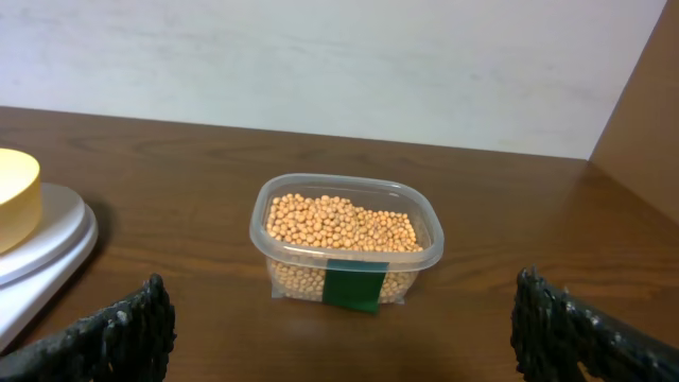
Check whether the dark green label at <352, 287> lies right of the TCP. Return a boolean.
True
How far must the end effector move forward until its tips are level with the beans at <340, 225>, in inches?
7.4 in.
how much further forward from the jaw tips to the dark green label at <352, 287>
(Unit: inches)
5.7 in.
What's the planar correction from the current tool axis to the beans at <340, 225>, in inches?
Right: 0.1 in; down: 3.2 in.
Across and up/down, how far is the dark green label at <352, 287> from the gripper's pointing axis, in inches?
Right: 0.5 in; down: 4.5 in.
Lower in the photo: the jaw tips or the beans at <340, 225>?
The jaw tips.
